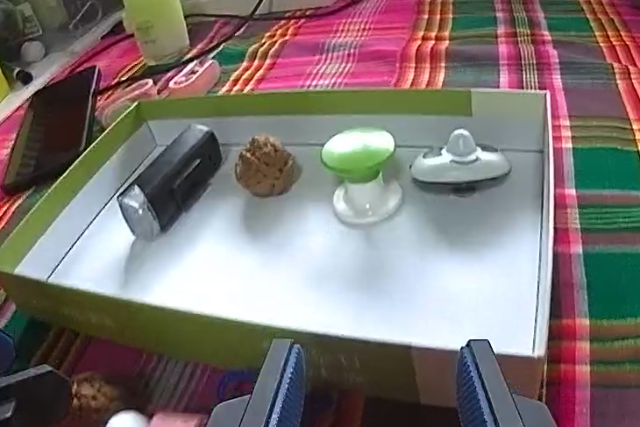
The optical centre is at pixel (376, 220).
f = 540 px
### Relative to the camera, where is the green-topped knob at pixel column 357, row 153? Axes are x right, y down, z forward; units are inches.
[-0.3, -1.2, 9.1]

